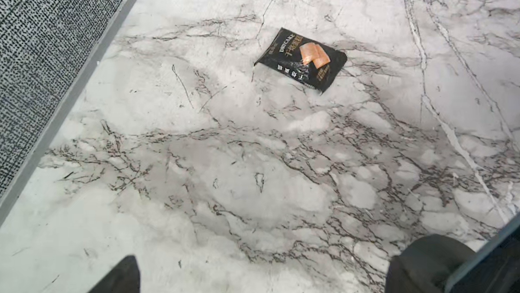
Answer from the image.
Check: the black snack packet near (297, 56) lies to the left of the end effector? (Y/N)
N
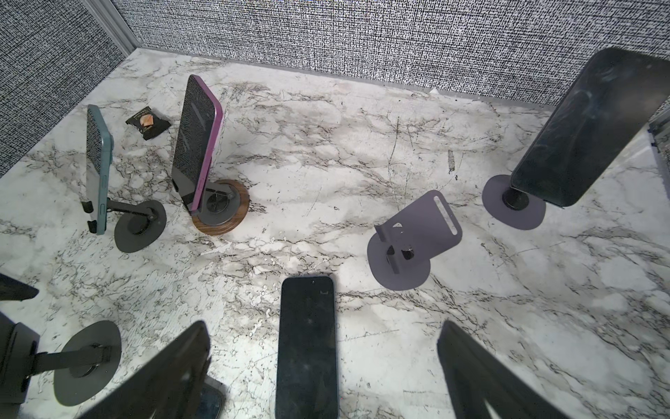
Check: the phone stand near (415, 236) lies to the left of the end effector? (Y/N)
N
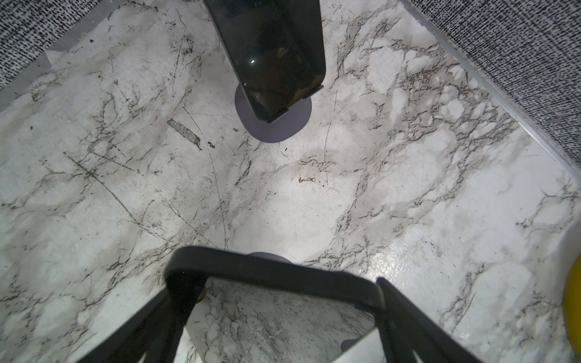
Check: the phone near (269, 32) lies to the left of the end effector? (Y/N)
Y
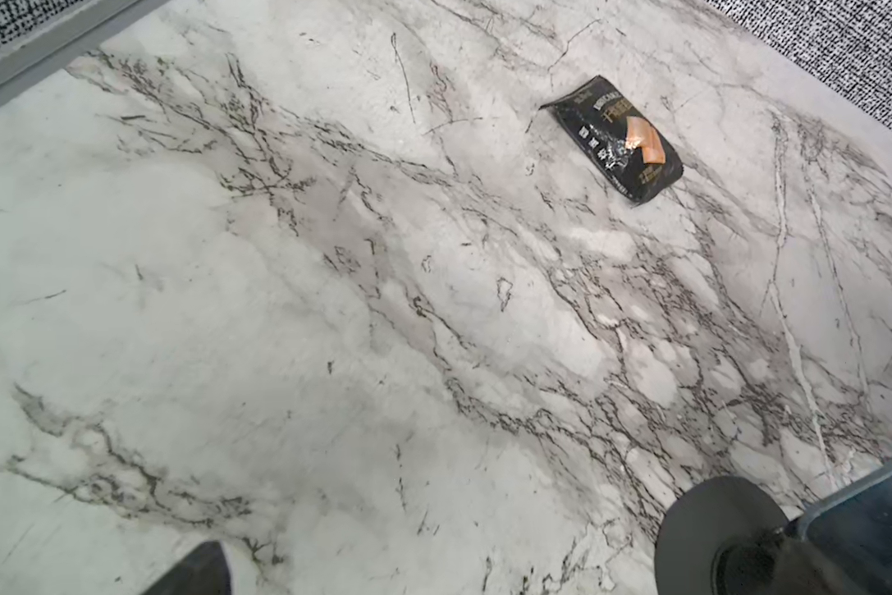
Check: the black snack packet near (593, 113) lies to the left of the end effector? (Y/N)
N
